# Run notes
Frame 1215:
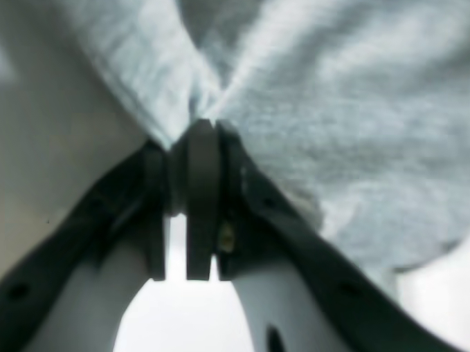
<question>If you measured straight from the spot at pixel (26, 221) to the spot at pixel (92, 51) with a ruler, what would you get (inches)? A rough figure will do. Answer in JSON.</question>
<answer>{"value_in": 2}</answer>
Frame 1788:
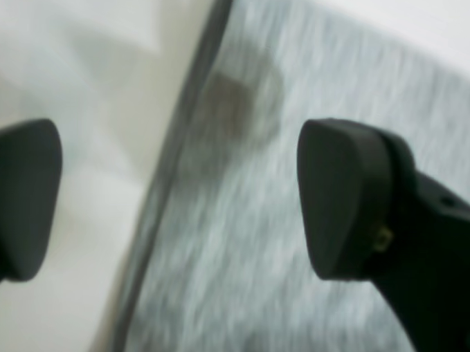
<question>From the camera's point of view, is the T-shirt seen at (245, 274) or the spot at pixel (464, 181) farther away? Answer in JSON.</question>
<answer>{"value": "spot at pixel (464, 181)"}</answer>
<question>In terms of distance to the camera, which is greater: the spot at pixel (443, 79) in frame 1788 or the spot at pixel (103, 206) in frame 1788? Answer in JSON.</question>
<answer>{"value": "spot at pixel (443, 79) in frame 1788"}</answer>
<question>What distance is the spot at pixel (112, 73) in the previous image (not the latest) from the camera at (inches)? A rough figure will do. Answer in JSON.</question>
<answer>{"value_in": 4}</answer>
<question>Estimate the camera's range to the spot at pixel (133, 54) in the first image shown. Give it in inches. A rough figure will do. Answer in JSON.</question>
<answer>{"value_in": 4}</answer>
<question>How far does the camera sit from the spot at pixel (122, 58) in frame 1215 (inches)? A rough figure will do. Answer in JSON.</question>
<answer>{"value_in": 4}</answer>
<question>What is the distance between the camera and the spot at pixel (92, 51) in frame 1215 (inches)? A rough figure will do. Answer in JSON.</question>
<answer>{"value_in": 4}</answer>
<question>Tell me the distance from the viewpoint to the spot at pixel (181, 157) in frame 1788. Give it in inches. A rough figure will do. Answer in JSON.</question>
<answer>{"value_in": 5}</answer>
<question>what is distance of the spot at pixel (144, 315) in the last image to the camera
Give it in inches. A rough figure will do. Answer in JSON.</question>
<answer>{"value_in": 5}</answer>
